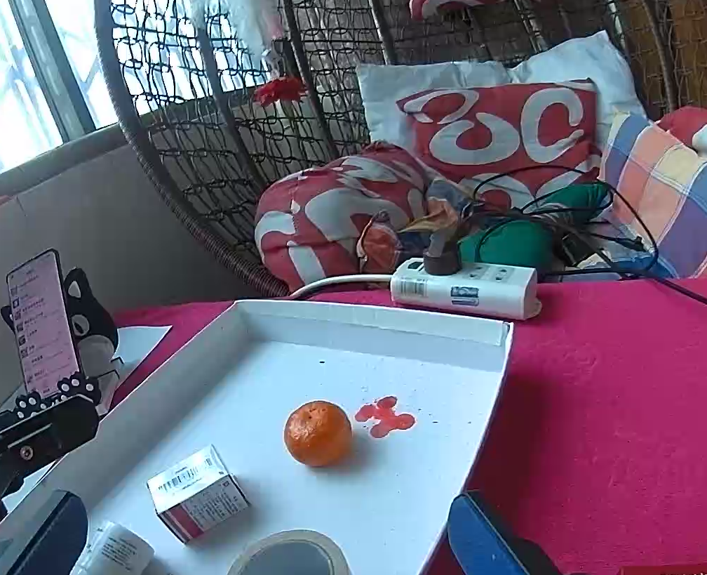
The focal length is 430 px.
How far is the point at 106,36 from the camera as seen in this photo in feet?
1.49

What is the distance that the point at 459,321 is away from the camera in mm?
295

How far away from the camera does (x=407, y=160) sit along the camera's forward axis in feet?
2.43

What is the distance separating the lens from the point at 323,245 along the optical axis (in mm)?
475

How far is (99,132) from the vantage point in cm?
64.0

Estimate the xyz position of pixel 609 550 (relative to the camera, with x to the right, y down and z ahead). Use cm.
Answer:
(13.5, 11.6, 15.7)

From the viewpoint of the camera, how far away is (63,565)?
6.9cm

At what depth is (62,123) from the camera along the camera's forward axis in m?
0.67

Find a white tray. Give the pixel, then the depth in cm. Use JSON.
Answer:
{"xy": [412, 328], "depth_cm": 31.7}

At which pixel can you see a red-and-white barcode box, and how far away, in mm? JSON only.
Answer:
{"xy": [198, 500], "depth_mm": 208}

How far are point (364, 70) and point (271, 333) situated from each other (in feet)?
2.25

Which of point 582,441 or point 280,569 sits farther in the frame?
point 582,441

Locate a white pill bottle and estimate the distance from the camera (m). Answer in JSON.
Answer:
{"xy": [109, 571], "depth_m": 0.164}

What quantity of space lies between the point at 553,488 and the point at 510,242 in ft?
1.06

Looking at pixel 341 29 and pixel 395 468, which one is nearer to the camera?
pixel 395 468

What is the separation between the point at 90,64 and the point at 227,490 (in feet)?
3.50

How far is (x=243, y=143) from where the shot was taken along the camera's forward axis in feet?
2.23

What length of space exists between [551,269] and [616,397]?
234mm

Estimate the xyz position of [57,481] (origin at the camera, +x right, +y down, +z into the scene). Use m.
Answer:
(-0.210, 0.135, 0.233)

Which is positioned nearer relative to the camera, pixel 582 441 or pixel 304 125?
pixel 582 441
